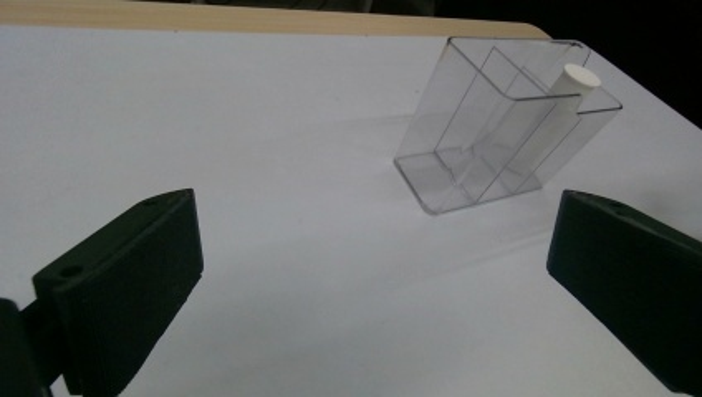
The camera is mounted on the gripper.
Hey, how wide's the organizer? No need to be exact.

Approx. 161 mm

